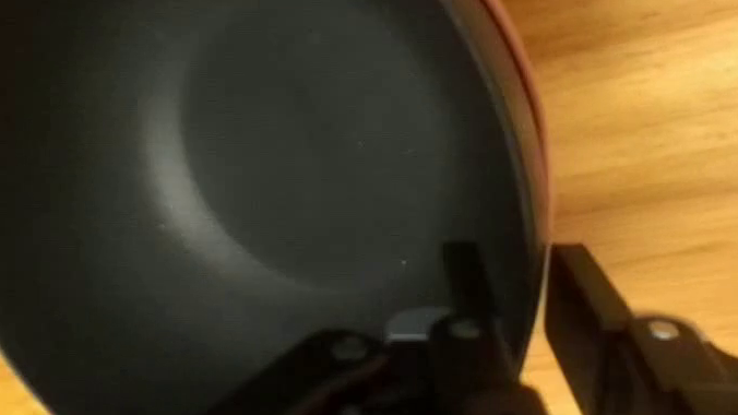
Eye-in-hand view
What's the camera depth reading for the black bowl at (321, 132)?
Looks like 0.222 metres.
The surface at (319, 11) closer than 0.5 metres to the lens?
Yep.
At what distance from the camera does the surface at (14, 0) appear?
About 0.189 metres.
